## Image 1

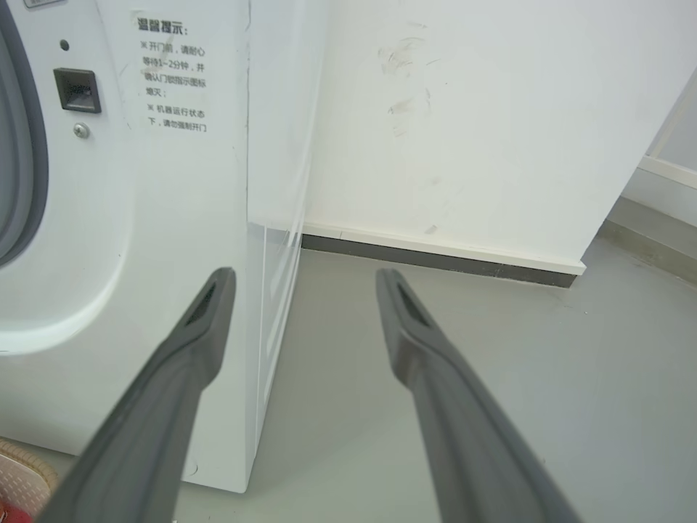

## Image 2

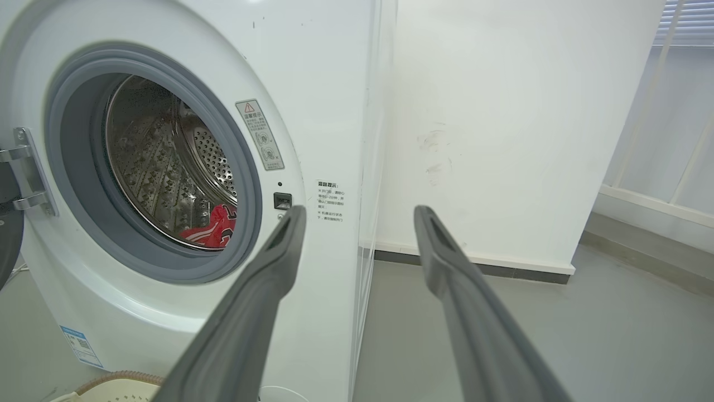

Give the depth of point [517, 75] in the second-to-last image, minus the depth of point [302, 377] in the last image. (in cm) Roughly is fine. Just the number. 27
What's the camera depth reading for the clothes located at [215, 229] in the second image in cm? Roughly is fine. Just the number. 63
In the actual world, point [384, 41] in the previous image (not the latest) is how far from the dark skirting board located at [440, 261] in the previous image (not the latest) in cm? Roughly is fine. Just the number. 52
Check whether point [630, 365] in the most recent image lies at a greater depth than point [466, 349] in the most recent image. yes
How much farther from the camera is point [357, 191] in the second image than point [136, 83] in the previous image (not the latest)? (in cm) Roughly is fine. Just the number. 15
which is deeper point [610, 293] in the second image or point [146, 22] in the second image point [610, 293] in the second image
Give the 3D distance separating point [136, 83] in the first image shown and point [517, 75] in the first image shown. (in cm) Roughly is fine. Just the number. 76
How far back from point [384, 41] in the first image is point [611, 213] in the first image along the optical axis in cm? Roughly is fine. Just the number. 57
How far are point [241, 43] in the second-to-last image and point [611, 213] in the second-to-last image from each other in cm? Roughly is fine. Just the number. 144
